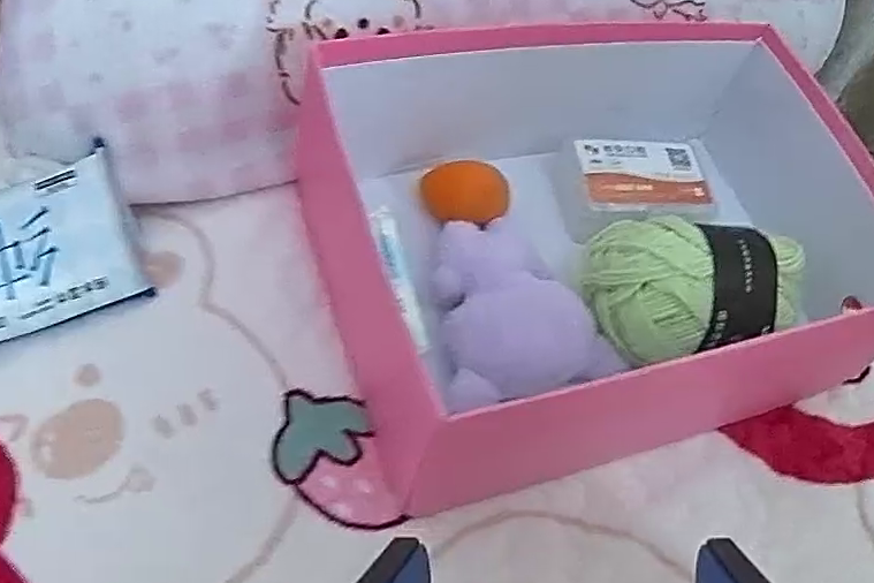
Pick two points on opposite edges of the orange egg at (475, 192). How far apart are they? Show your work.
True size ~ 5.0 cm
Opposite edges: (419, 192), (509, 192)
Apparent size = 509 - 419 = 90 px
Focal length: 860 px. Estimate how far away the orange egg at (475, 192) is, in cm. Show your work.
Depth = focal length * true size / apparent size = 860 * 5.0 / 90 = 47.8 cm
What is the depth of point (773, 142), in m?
0.511
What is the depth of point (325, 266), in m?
0.425
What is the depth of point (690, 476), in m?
0.440
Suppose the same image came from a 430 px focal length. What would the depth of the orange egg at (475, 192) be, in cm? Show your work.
Depth = focal length * true size / apparent size = 430 * 5.0 / 90 = 23.9 cm
